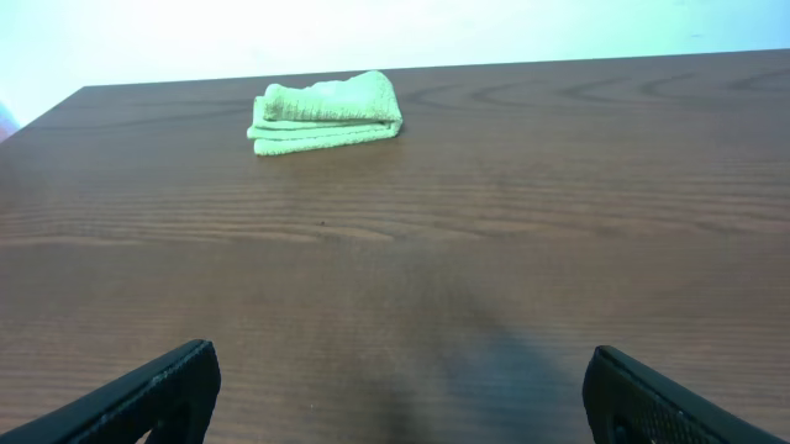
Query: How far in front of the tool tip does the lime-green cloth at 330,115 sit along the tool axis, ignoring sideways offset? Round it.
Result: 0.36 metres
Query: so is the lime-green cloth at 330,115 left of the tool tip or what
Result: yes
